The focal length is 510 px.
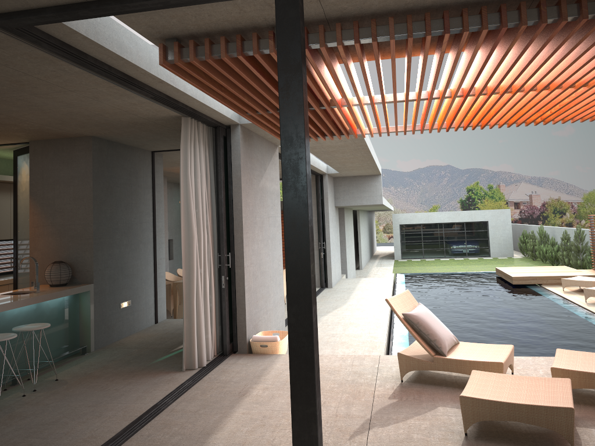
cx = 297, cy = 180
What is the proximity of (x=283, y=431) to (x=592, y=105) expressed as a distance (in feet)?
15.1

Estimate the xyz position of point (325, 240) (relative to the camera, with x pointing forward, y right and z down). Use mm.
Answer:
(14820, 797, 1755)

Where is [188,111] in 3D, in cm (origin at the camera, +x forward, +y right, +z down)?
(569, -121, -76)

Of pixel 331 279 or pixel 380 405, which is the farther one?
pixel 331 279

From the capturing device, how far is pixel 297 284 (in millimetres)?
2432

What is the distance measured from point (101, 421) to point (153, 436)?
622 mm

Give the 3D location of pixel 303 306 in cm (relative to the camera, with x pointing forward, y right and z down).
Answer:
(242, 3, 60)

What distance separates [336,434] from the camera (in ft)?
13.1

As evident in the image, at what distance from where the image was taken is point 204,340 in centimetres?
600

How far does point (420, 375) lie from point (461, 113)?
300 cm

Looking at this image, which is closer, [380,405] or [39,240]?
[380,405]

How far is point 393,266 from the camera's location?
26633 millimetres

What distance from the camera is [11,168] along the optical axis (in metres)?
9.27

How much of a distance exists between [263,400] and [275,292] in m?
3.37

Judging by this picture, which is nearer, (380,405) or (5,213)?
(380,405)

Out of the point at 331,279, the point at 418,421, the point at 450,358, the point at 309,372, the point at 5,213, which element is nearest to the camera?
the point at 309,372

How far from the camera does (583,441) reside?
3.70 meters

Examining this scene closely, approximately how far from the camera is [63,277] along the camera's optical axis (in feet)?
22.4

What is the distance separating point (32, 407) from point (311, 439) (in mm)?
3662

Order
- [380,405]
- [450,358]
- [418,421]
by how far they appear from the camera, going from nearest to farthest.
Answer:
[418,421]
[380,405]
[450,358]

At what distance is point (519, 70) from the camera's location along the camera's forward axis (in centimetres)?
413

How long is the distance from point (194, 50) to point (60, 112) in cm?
293

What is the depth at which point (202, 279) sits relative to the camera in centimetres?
617
